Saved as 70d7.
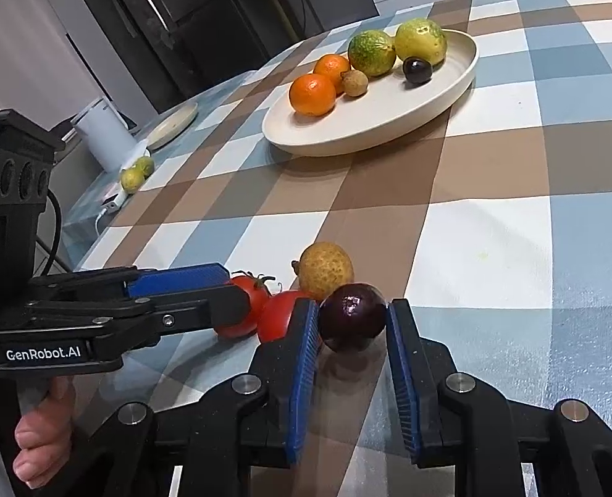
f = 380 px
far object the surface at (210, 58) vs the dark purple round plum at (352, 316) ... surface at (210, 58)
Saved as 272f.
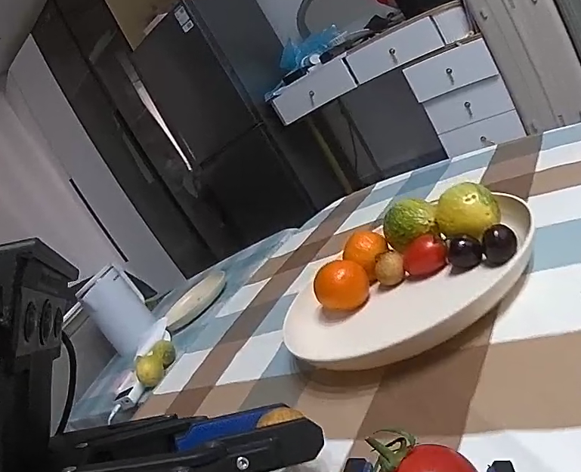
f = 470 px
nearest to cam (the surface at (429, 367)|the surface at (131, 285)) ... surface at (429, 367)
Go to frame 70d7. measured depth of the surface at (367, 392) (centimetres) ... 13.9
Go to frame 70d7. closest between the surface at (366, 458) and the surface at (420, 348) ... surface at (420, 348)
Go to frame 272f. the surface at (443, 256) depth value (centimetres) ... 31.2
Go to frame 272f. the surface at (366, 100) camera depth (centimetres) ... 229.4
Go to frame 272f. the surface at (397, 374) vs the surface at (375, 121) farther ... surface at (375, 121)
